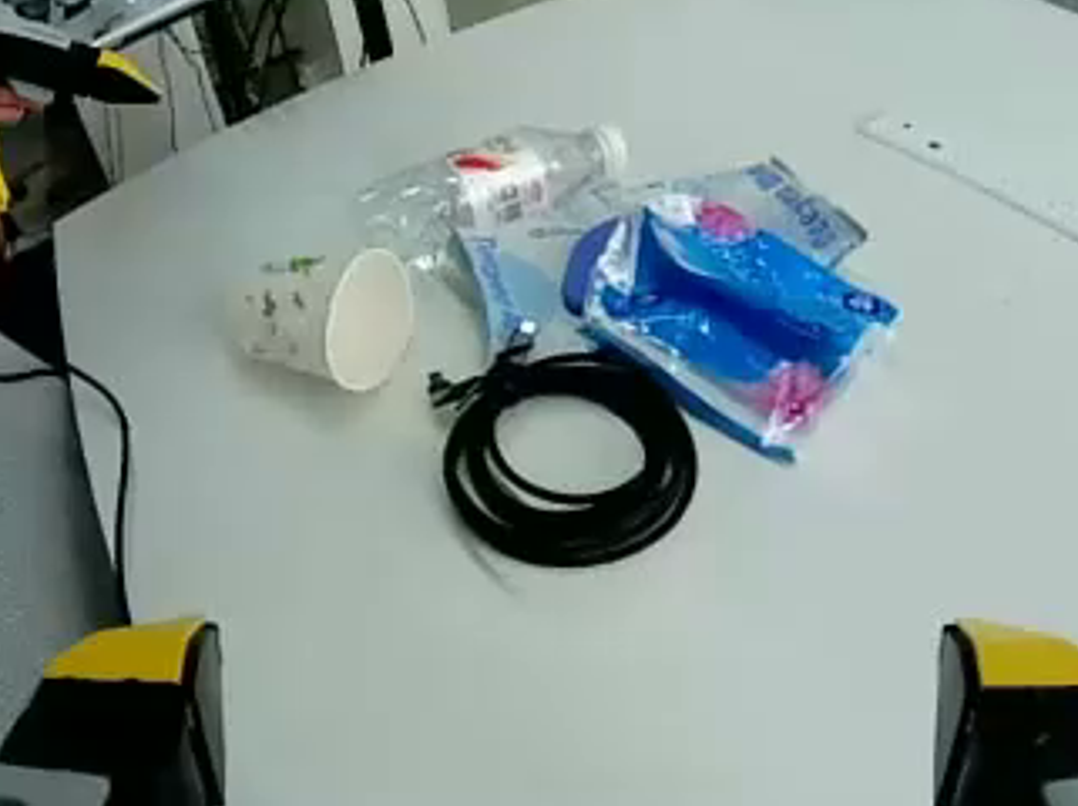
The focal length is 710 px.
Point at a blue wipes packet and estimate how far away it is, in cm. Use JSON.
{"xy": [753, 334], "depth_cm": 32.4}
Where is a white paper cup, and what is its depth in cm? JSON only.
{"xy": [320, 317], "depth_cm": 31.5}
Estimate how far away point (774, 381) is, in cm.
31.1
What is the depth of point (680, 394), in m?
0.326
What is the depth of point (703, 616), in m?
0.248
